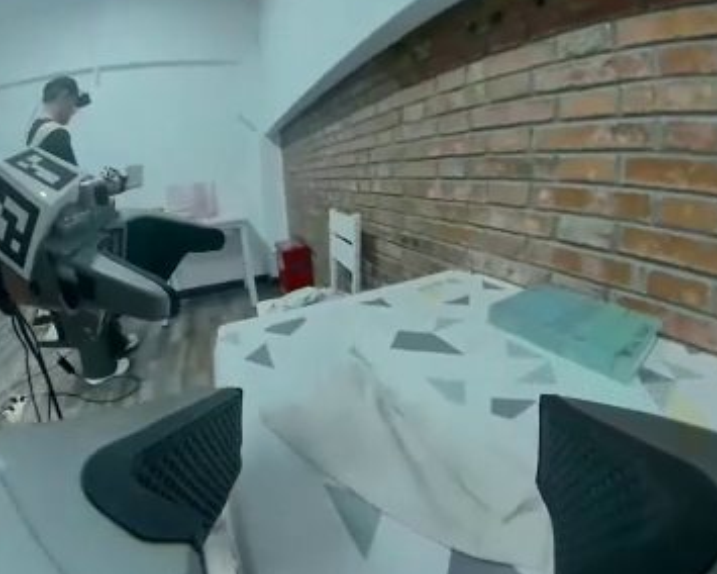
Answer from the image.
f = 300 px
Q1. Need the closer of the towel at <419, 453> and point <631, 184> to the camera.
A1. The towel at <419, 453>, it seems.

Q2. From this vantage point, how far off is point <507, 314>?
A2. That's 47 cm.

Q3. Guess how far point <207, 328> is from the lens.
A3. Somewhere near 222 cm.

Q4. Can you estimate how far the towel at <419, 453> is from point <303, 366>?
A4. Roughly 22 cm in a straight line.

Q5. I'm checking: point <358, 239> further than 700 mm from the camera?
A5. yes

